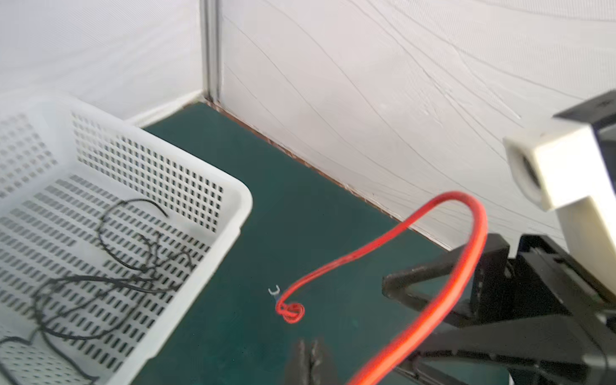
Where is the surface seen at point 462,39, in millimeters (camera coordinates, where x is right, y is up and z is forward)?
(213, 197, 392)

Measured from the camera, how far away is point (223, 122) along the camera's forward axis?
610 mm

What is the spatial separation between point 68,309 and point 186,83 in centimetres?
46.7

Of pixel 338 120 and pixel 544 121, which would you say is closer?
pixel 544 121

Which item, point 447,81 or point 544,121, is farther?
point 447,81

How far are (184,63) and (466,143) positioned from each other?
56.4 cm

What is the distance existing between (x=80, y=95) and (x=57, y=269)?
261mm

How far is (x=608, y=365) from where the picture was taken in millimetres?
97

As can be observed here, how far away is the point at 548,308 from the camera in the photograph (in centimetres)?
13.4

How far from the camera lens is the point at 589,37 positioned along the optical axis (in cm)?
32.8

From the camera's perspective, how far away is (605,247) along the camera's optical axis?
0.387 ft

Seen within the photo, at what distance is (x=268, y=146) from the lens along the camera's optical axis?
1.935 ft

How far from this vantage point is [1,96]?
364mm

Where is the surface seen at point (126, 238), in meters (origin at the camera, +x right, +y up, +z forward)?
(-0.253, -0.061, 0.392)

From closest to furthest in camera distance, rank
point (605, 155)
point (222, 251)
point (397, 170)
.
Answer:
1. point (605, 155)
2. point (222, 251)
3. point (397, 170)

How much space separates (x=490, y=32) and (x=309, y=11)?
0.905ft

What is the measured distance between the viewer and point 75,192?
419 mm

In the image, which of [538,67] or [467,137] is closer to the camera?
[538,67]

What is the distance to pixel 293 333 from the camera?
368mm

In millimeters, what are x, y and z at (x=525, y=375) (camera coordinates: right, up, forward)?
(90, -71, 117)

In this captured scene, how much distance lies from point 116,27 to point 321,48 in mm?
331

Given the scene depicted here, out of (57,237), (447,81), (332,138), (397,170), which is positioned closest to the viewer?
(57,237)

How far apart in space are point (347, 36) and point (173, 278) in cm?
43.5
